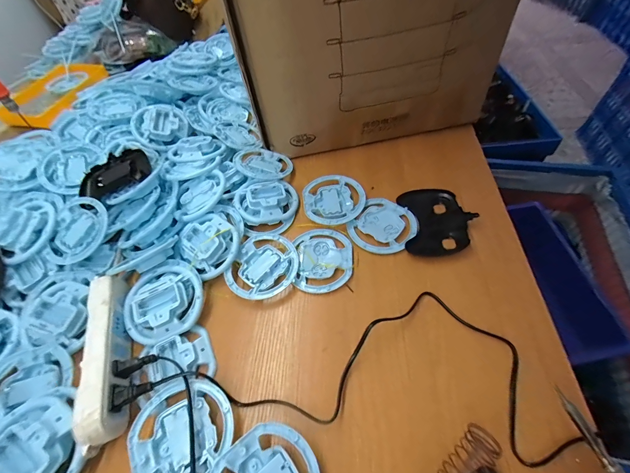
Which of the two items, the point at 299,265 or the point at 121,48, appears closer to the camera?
the point at 299,265

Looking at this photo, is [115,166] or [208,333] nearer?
[208,333]

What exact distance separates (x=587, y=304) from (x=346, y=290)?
35.14 inches

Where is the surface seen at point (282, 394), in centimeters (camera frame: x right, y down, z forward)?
(-3.8, 18.2, 33.4)

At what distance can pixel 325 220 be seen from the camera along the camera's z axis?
1.493ft

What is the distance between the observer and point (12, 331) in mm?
390

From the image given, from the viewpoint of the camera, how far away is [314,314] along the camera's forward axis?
39.0cm

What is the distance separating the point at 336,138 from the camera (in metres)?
0.535

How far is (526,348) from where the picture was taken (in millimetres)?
346

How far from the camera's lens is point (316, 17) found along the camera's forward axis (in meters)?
0.367

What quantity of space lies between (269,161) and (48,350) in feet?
1.403

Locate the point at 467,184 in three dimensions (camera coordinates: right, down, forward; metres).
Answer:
(0.255, -0.087, 0.484)

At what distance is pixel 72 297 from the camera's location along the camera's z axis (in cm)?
39.4

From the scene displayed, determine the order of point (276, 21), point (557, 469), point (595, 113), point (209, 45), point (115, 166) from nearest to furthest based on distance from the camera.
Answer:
point (557, 469) → point (276, 21) → point (115, 166) → point (209, 45) → point (595, 113)

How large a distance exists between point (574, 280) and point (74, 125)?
136.2 centimetres

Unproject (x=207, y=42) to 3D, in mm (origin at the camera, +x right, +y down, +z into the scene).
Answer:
(-290, -525, 783)

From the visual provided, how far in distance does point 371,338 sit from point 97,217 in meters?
0.445

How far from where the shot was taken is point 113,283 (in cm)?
39.6

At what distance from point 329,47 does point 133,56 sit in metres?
0.730

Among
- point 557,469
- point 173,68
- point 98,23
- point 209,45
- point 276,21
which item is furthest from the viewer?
point 98,23

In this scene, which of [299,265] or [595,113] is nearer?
[299,265]

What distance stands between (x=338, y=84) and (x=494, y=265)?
0.348 meters

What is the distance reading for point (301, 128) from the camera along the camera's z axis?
1.670 feet
